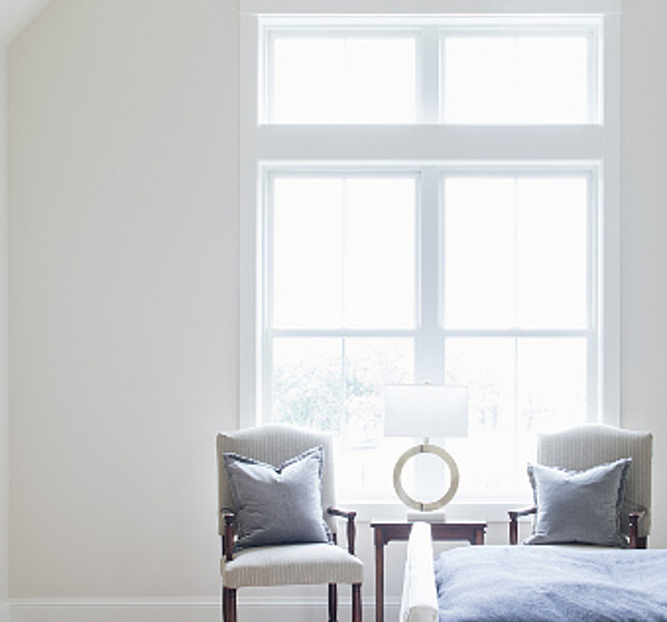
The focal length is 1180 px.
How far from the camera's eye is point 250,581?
4.92 meters

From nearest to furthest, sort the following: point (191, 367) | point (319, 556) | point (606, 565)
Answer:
point (606, 565)
point (319, 556)
point (191, 367)

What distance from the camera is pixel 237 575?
16.2 feet

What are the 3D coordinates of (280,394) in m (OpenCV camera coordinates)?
(-0.27, 0.43, 6.03)

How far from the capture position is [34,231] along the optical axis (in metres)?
6.05

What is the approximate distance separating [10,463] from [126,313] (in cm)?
94

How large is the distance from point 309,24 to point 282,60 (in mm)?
225

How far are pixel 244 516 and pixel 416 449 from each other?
2.93ft

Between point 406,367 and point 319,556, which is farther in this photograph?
point 406,367

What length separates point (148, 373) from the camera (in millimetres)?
5929

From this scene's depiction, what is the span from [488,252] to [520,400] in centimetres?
77

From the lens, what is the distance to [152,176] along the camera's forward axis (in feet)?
19.7

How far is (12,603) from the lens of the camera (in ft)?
19.3

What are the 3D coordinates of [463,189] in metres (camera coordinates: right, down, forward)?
(0.66, -0.61, 6.04)

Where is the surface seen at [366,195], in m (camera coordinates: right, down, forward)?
(0.17, -0.58, 6.08)

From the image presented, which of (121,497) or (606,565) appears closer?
(606,565)

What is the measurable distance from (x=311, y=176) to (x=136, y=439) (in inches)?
62.8

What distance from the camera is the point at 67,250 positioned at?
602 cm

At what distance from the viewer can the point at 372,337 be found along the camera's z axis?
6024 millimetres

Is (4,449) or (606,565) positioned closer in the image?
(606,565)

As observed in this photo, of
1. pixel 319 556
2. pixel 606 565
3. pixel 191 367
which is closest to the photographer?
pixel 606 565

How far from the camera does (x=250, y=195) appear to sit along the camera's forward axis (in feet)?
19.5

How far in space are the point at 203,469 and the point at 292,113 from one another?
1858 mm
